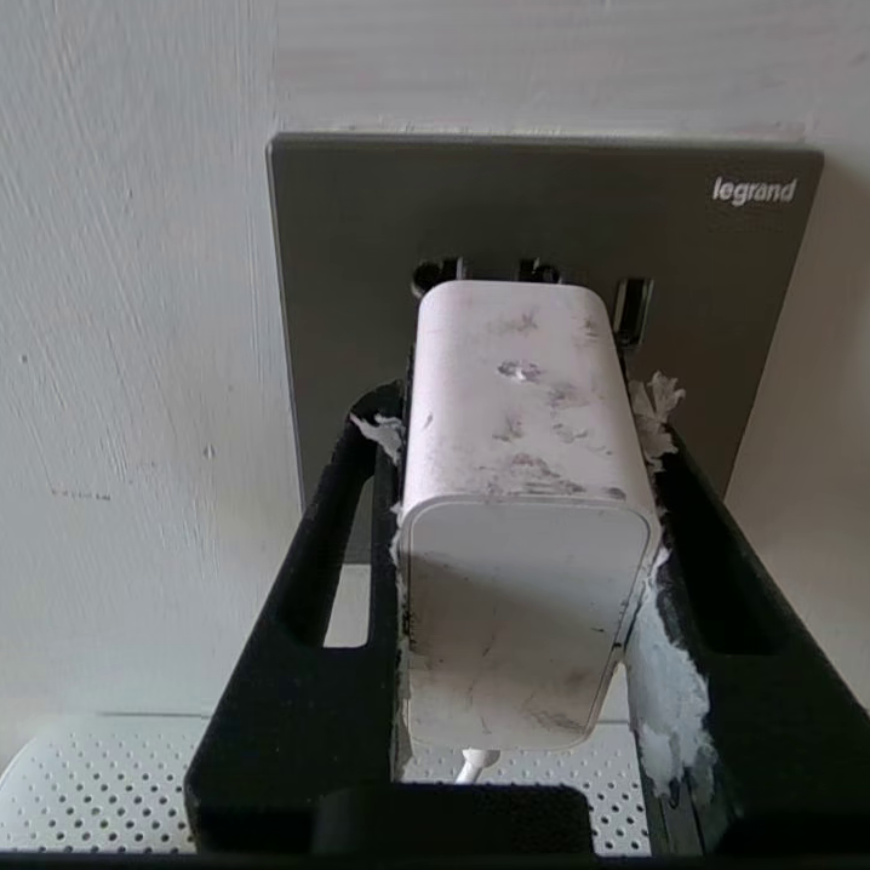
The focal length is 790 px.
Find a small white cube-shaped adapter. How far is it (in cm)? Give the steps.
Position in the image: (527, 543)
Endpoints: (402, 510), (658, 524)
Apparent size = sqrt((658 - 402)^2 + (524 - 510)^2) = 256 px
Real size ≈ 2.8 cm
Depth = focal length * real size / apparent size = 790 * 2.8 / 256 = 8.6 cm
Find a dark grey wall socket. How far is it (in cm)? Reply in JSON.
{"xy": [679, 213], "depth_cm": 12.6}
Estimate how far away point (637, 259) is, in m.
0.130
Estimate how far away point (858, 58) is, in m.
0.120
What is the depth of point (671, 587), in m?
0.086
